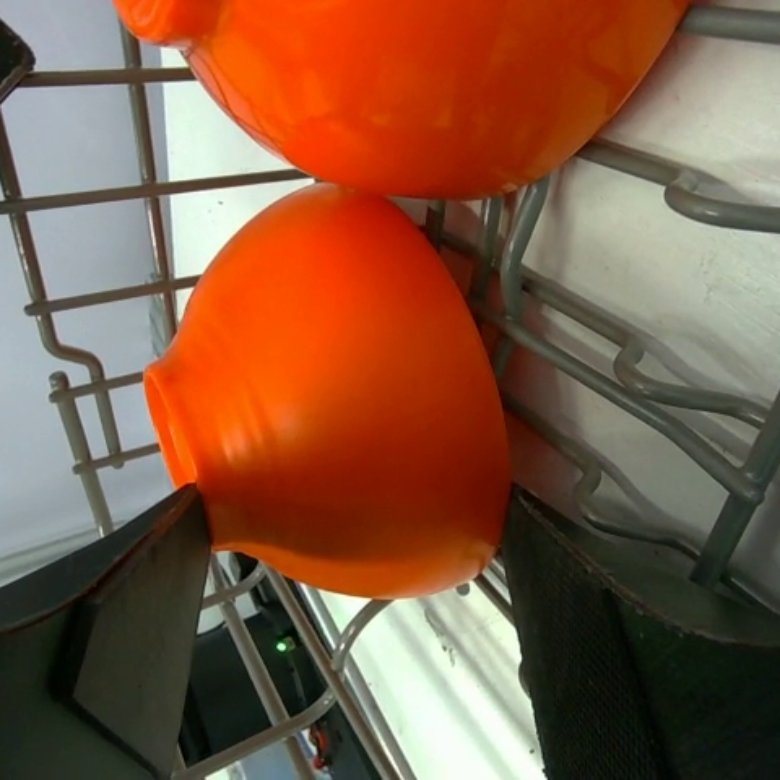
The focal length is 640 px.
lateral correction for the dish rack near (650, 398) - right
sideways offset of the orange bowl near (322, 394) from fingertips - left: 0.5 cm
